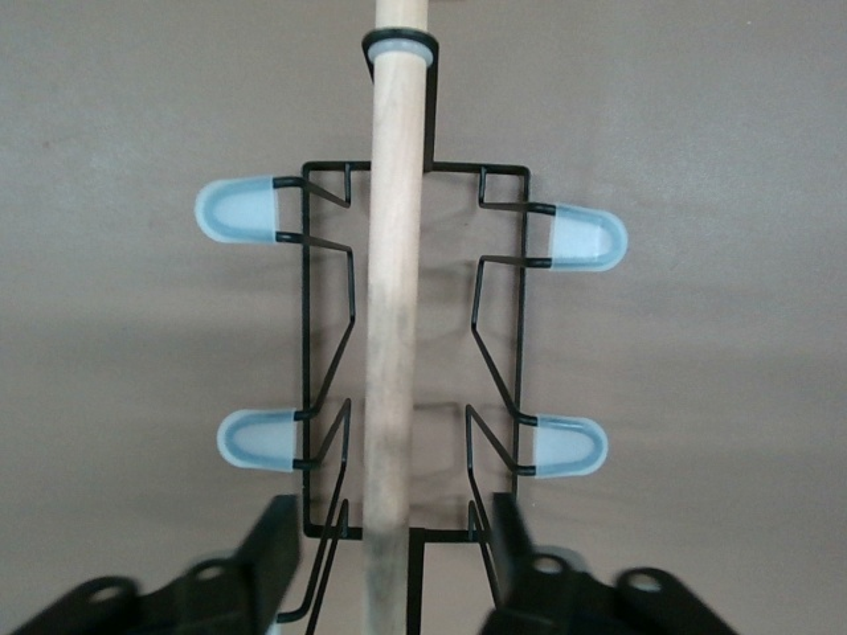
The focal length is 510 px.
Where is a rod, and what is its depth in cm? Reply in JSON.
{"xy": [399, 72], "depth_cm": 12.9}
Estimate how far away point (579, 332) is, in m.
0.310
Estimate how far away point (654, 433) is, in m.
0.317
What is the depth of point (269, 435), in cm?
16.2
